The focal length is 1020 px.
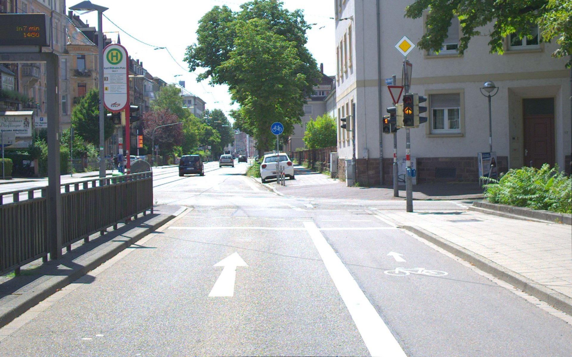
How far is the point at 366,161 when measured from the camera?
131 feet

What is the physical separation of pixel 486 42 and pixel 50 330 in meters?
31.3

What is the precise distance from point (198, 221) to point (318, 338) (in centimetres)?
1492

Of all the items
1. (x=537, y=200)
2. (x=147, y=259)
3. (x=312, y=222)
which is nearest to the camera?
(x=147, y=259)

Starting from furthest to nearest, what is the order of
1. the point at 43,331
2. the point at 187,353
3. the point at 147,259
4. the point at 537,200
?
the point at 537,200
the point at 147,259
the point at 43,331
the point at 187,353

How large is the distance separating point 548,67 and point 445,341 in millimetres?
30550

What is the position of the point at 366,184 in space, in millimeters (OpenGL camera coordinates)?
(3214, -380, -39774)

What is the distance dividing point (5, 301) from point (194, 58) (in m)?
68.0

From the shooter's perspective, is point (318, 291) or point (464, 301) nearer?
point (464, 301)

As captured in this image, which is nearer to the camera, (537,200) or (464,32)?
(537,200)

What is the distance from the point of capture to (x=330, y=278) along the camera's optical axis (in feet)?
41.4

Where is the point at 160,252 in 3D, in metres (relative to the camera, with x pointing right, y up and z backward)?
(-1.95, -1.21, -16.06)

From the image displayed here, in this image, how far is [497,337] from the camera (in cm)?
856

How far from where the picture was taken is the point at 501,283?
40.2ft

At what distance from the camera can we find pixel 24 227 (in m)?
11.5

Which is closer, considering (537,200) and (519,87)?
(537,200)

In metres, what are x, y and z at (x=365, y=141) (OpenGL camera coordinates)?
(3.21, 1.31, -39.98)

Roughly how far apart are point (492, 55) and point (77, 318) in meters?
30.7

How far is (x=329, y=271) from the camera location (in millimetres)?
13395

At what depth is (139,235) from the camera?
59.2ft

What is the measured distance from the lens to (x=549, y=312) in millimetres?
9917

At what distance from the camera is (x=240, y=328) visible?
8.95m

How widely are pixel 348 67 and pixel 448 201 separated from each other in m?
18.0
